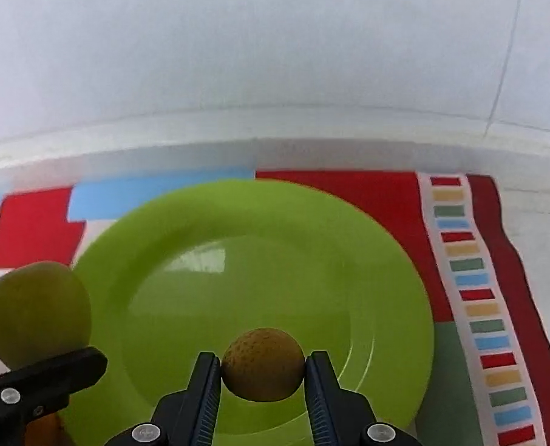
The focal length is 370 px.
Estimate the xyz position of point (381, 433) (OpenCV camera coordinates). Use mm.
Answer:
(24, 46, 72)

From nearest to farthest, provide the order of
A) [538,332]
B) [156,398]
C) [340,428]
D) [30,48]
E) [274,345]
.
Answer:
1. [340,428]
2. [274,345]
3. [156,398]
4. [538,332]
5. [30,48]

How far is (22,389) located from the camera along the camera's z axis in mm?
97

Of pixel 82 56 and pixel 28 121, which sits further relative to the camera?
pixel 28 121

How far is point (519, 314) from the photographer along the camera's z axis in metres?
0.209

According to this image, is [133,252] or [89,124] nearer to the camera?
[133,252]

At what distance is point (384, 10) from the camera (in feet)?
0.731

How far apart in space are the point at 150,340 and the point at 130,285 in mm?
43

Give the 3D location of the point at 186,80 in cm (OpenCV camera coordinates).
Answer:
(-6.5, -10.8, 26.0)

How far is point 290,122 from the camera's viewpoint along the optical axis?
0.283 metres

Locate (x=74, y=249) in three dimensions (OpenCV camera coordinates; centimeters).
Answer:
(-15.3, 1.7, 25.8)

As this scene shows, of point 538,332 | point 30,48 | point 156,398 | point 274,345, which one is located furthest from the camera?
point 30,48

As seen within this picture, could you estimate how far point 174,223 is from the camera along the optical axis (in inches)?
9.96

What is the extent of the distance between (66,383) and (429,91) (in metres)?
0.299

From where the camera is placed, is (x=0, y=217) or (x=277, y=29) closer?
(x=277, y=29)

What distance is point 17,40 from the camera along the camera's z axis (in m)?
0.218

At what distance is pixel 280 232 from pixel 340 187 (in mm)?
64

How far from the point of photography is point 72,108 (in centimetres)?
26.8

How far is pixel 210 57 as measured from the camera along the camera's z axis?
0.817 ft

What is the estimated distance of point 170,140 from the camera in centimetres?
28.1

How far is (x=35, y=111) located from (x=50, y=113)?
1.6 cm

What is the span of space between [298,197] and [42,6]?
0.244 m

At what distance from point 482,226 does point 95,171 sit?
0.319 metres
